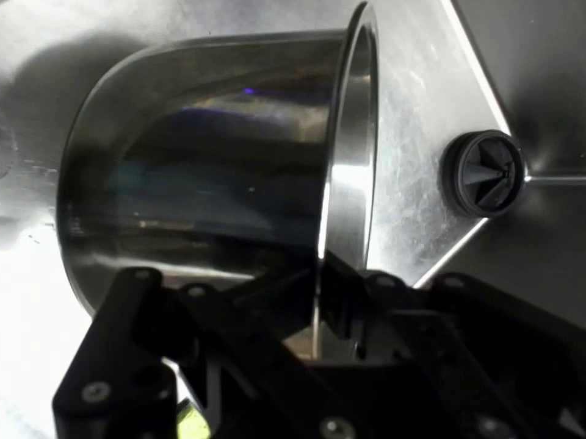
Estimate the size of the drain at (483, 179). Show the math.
Real span ≈ 8.2 cm
Endpoints: (477, 131), (488, 218)
Apparent span = √((488 - 477)² + (218 - 131)²) = 88 px
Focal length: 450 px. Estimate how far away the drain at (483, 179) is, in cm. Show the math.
Depth = focal length · real span / apparent span = 450 · 8.2 / 88 = 41.9 cm
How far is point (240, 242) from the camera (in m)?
0.14
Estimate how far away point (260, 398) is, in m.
0.08
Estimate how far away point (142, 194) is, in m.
0.16
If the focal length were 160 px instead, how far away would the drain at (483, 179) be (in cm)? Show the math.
Depth = focal length · real span / apparent span = 160 · 8.2 / 88 = 14.9 cm
